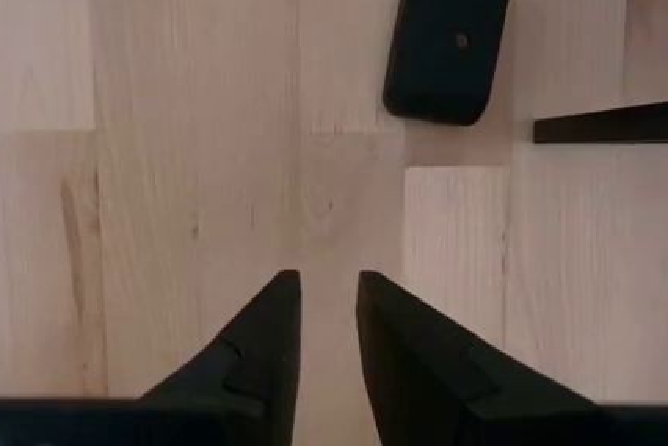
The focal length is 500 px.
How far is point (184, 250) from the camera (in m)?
0.239
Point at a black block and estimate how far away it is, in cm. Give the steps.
Location: (449, 43)
Opposite edges: (394, 33), (497, 53)
Apparent size = √((497 − 394)² + (53 − 33)²) = 105 px
Actual size ≈ 4.1 cm
Distance = focal length × actual size / apparent size = 500 × 4.1 / 105 = 19.5 cm
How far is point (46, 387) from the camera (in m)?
0.250
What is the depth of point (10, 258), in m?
0.243
